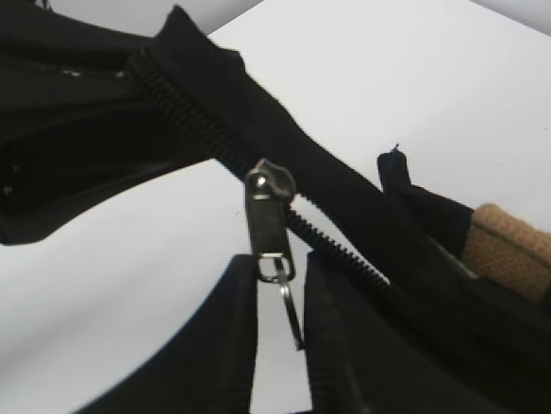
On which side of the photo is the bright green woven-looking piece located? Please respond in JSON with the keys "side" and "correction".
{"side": "right", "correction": "The woven-looking piece is brown or tan, not bright green."}
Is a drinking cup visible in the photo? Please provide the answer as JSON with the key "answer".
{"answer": "no"}
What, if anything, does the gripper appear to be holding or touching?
Apparently the metal zipper pull.
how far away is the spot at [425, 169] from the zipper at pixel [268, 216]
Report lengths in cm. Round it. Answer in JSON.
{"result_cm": 27}
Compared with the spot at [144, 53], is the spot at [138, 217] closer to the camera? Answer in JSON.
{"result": false}
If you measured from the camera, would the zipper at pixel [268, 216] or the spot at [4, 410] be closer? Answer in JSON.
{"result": "zipper at pixel [268, 216]"}
